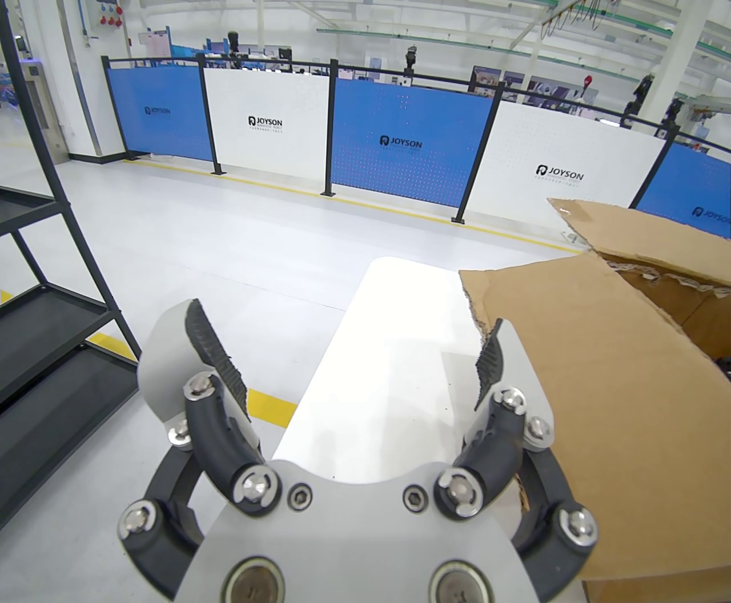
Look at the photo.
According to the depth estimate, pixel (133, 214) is 212 centimetres from the camera.
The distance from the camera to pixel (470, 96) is 224 centimetres.
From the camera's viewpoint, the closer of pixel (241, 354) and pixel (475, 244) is pixel (241, 354).
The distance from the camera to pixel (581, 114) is 220 centimetres.
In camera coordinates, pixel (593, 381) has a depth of 15 centimetres.
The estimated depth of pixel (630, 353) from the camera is 16 centimetres.
